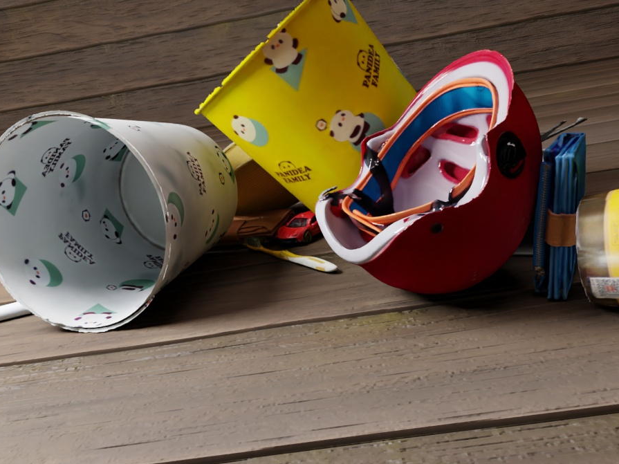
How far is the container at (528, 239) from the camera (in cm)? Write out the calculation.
Edge pixels: (583, 184), (518, 256)
Actual size ~ 10.7 cm
Size in pixels = sqrt((583 - 518)**2 + (256 - 184)**2) = 97 px
Focal length ~ 630 px
Depth = focal length * actual size / size in pixels = 630 * 10.7 / 97 = 69.5 cm
